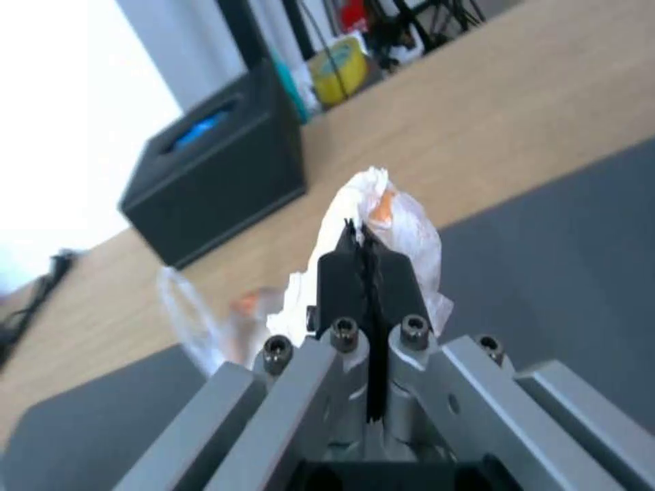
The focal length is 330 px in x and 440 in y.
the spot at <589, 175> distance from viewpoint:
25.3 cm
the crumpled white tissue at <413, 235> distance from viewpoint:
14.7 cm
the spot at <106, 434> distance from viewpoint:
32.3 cm
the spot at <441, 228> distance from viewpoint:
28.5 cm
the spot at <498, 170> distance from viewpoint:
29.5 cm
